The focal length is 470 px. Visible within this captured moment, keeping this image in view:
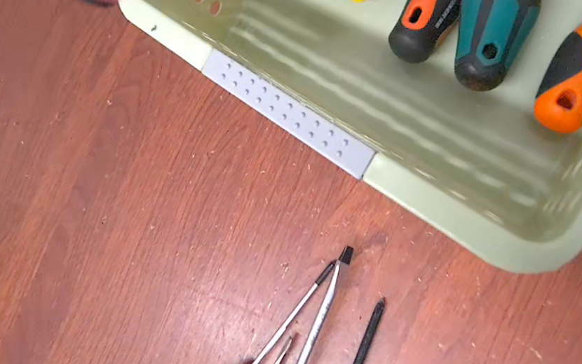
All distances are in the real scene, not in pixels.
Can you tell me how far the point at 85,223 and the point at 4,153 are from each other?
0.10 m

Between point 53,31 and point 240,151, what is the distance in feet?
0.60

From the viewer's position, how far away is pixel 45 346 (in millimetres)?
320

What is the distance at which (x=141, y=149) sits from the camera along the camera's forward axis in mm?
304

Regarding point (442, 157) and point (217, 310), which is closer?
point (442, 157)

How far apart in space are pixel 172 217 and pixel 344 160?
0.16 meters

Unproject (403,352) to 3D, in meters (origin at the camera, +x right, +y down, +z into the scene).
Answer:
(0.054, 0.076, 0.231)

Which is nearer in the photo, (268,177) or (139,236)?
(268,177)

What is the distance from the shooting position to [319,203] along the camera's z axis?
25.4cm

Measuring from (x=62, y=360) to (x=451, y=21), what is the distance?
300mm

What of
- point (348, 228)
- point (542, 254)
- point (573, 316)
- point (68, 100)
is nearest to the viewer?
point (542, 254)

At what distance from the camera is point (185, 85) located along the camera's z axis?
29.5cm

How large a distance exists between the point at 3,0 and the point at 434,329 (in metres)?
0.39

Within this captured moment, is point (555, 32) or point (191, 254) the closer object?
point (555, 32)

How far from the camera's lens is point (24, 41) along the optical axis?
0.36 meters

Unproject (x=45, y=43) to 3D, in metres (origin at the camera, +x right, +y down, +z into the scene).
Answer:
(-0.181, -0.096, 0.349)

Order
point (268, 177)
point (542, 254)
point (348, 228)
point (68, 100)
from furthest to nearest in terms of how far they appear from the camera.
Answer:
1. point (68, 100)
2. point (268, 177)
3. point (348, 228)
4. point (542, 254)

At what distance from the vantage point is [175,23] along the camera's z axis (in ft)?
0.65

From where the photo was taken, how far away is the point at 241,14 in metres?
0.28

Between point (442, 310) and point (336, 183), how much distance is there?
0.255 ft

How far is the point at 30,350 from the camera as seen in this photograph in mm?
325

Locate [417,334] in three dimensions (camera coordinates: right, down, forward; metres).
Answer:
(0.061, 0.067, 0.229)

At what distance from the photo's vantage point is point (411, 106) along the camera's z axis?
0.24 m
